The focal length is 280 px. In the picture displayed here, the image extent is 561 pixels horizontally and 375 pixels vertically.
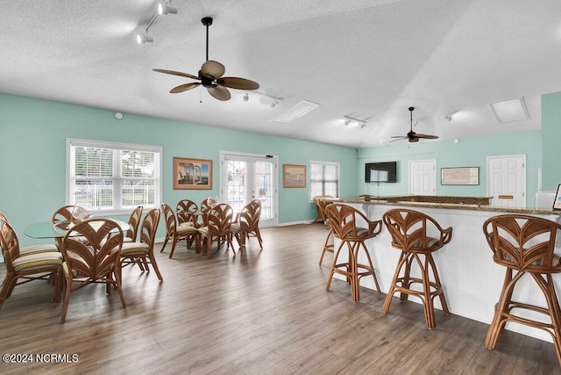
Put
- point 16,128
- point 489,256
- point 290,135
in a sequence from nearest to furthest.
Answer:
point 489,256 < point 16,128 < point 290,135

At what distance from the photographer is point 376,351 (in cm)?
206

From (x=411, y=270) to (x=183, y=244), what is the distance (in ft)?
14.5

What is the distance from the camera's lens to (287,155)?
27.8 feet

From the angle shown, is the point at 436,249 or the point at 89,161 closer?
the point at 436,249

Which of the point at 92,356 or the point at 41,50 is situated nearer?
the point at 92,356

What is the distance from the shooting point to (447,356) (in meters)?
2.01

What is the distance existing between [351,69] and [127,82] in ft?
12.4

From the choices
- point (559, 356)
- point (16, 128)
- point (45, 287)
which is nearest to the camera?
point (559, 356)

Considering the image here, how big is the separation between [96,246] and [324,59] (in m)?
4.06

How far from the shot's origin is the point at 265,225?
26.1ft

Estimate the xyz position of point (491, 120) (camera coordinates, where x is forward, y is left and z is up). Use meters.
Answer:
(6.89, -5.14, 1.63)

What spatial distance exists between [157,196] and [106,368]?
4.60 meters

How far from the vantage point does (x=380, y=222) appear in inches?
120

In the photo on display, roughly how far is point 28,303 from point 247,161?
5382 mm

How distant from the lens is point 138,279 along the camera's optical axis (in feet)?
11.9

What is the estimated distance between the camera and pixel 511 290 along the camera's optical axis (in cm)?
207

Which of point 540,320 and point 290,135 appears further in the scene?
point 290,135

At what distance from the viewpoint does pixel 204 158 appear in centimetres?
677

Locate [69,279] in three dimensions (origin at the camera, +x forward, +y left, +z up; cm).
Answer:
(250, 187, -81)

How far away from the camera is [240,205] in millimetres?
7562

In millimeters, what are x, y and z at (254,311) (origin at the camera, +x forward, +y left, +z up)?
(2732, 250, -1196)

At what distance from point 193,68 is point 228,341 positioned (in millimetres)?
3789
